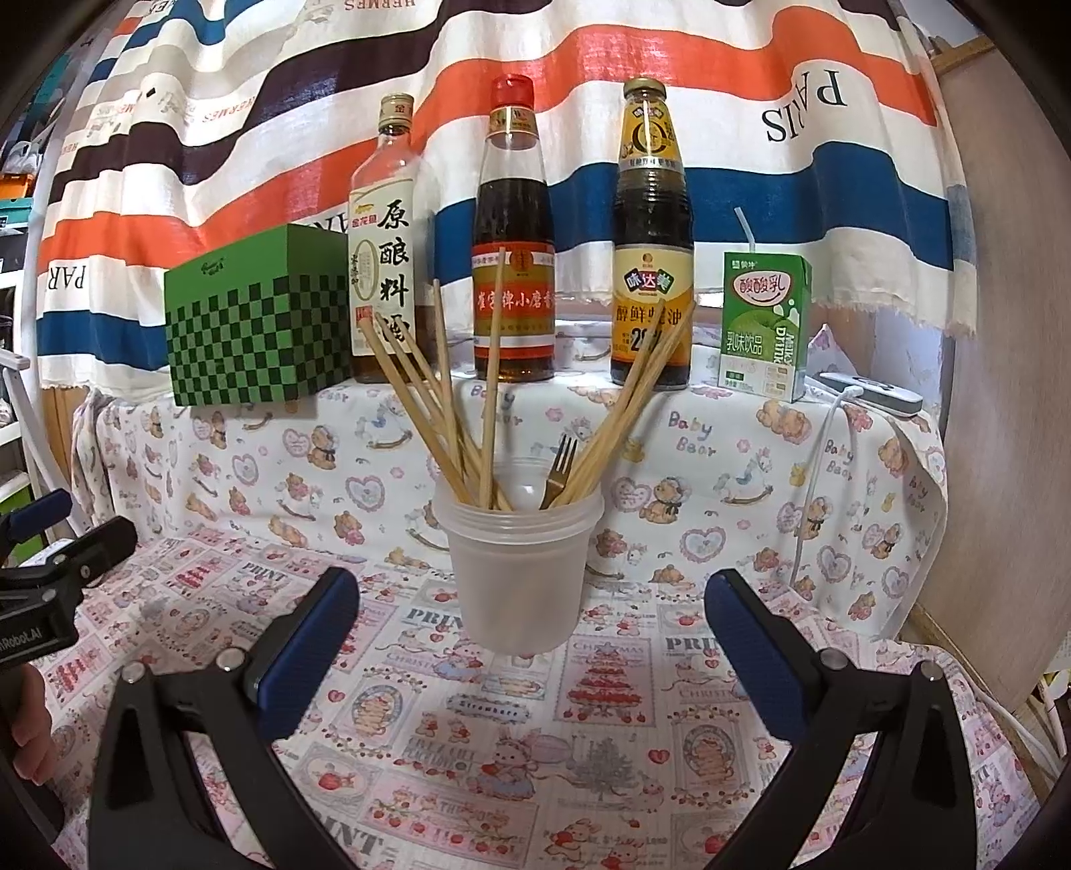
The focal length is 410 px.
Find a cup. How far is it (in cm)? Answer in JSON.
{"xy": [519, 575], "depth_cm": 20.7}
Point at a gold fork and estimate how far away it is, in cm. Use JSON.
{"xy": [559, 468], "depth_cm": 25.3}
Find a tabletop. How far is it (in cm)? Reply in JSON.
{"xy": [602, 749], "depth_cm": 16.1}
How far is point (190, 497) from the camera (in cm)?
33.5
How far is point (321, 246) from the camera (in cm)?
26.3
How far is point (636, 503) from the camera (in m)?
0.28
